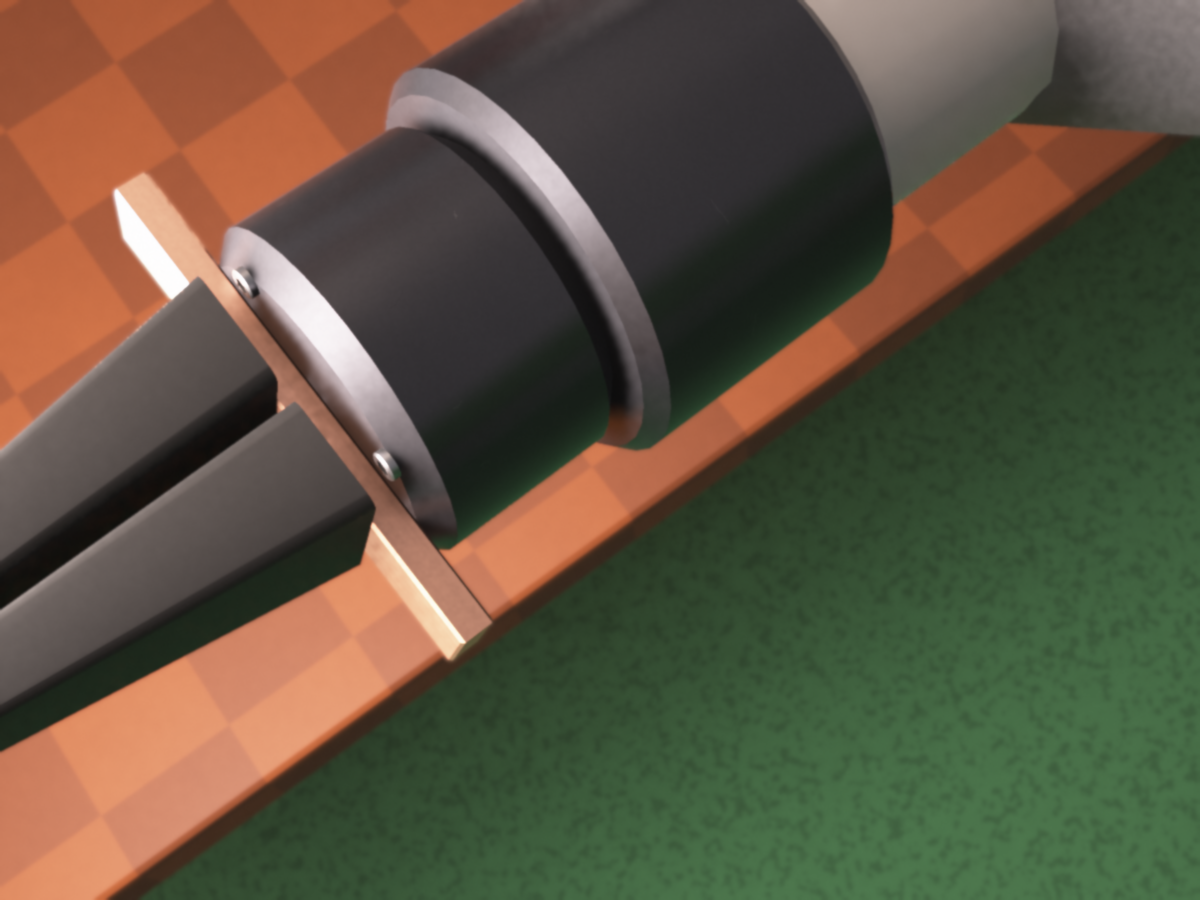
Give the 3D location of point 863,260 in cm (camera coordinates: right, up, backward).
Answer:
(4.3, 3.1, -26.2)

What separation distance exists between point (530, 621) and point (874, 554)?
275 millimetres

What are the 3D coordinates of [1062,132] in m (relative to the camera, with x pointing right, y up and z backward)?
(0.184, 0.126, -0.640)

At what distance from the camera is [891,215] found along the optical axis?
0.849 feet

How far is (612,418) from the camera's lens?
0.263 metres

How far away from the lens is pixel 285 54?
2.226ft

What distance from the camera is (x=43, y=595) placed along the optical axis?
0.719 ft

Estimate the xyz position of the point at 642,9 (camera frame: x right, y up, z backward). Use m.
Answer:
(0.006, 0.067, -0.244)

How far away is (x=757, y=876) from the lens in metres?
1.186

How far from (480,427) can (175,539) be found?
45 millimetres

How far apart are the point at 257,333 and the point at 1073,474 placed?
1116mm

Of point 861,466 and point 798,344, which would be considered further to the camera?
point 861,466

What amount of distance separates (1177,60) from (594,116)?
113 mm

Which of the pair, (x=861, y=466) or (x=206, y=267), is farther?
(x=861, y=466)

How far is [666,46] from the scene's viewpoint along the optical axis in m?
0.240

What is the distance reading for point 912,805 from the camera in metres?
1.195

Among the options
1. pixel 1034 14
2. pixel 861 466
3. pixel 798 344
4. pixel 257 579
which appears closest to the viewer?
pixel 257 579

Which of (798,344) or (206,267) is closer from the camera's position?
(206,267)

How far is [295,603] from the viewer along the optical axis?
1.954 ft

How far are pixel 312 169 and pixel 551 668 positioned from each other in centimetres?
66.1

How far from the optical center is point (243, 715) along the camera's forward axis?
583mm

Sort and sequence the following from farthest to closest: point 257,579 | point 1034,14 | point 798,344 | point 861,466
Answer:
point 861,466 → point 798,344 → point 1034,14 → point 257,579

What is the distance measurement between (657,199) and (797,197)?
0.96 inches
